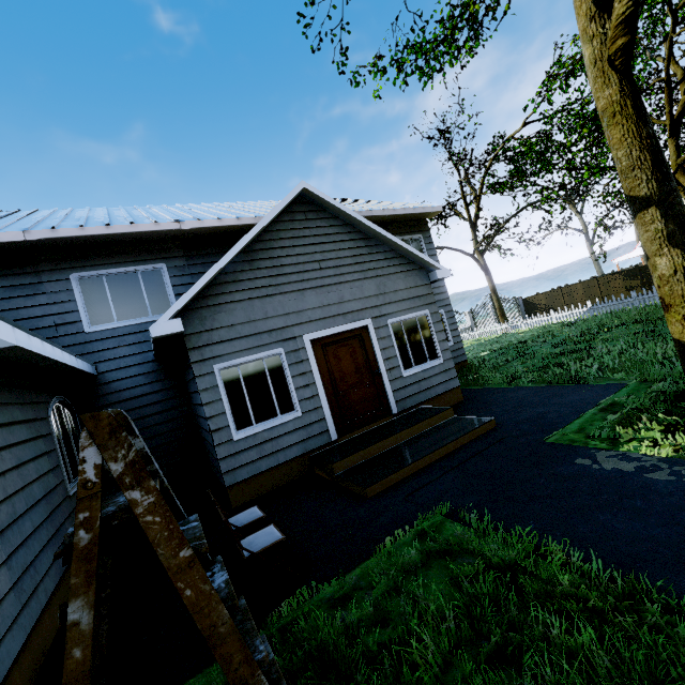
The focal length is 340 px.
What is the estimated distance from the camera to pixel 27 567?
3.56m

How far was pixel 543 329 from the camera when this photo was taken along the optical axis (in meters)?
19.4

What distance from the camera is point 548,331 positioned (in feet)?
57.3

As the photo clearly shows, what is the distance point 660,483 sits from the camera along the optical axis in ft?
11.6

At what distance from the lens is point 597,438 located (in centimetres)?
488

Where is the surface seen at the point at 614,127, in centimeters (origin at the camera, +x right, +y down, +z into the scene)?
(363, -286, 457)

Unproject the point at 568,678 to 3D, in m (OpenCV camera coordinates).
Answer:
(1.35, 2.01, 2.05)

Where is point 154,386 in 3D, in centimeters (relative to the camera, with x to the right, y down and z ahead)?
(-455, 107, 829)

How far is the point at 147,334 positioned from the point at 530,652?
8.89 m

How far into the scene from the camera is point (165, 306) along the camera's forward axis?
28.6 ft

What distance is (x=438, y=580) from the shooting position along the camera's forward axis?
121 inches

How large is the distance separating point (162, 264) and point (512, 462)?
29.0ft

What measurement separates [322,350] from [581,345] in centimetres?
952

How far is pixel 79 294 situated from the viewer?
787 cm

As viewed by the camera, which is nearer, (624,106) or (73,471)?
(624,106)

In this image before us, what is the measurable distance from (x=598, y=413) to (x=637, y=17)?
541 cm

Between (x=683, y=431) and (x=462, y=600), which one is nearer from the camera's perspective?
(x=462, y=600)

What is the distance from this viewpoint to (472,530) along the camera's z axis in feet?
11.4

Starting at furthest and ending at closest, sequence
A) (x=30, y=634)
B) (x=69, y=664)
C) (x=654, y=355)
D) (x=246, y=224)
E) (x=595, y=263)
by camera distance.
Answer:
1. (x=595, y=263)
2. (x=246, y=224)
3. (x=654, y=355)
4. (x=30, y=634)
5. (x=69, y=664)

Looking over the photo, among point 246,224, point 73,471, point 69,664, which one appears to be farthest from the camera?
point 246,224

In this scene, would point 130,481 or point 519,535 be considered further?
point 519,535

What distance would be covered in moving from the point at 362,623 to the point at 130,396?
737 cm

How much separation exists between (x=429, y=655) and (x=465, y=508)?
6.39ft
